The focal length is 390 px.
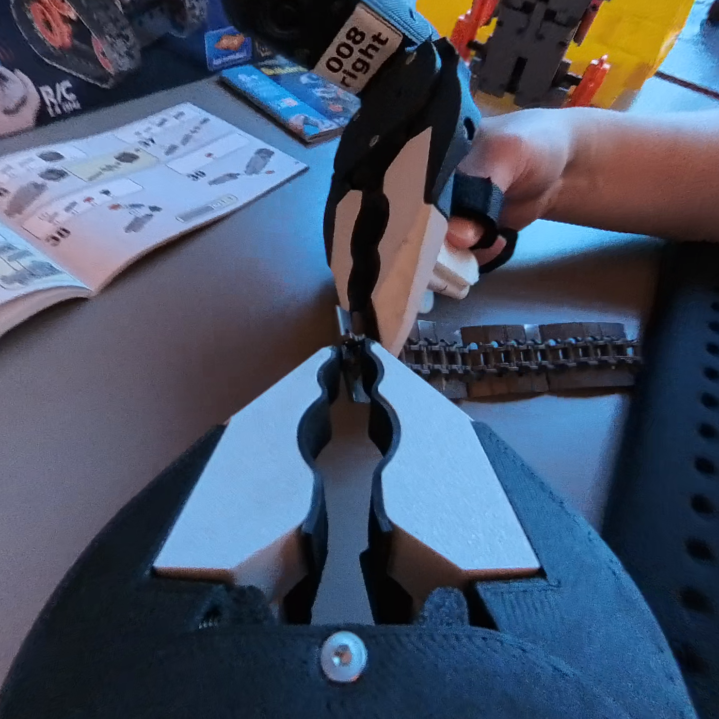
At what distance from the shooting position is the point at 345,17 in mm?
186

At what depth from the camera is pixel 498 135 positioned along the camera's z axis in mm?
201

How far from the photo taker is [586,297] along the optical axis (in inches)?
10.60

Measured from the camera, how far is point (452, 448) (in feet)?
0.285

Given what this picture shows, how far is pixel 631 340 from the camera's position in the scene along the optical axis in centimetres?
23.3

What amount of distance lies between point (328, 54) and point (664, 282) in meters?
0.261

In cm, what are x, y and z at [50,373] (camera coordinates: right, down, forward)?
(-14.2, 0.7, 17.7)

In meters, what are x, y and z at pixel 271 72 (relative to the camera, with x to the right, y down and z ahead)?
(-0.084, -0.268, 0.387)

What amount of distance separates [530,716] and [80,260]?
0.853 feet

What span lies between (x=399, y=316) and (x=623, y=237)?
0.265m

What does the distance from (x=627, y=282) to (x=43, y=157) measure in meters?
0.401

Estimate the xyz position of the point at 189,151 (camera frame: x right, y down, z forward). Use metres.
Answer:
(-0.125, -0.151, 0.296)

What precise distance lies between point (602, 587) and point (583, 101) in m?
0.394

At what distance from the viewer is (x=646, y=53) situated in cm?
41.9

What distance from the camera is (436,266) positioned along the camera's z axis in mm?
177

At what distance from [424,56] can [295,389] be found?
0.567ft

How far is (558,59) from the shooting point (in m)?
0.311

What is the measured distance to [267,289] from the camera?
22.9 centimetres
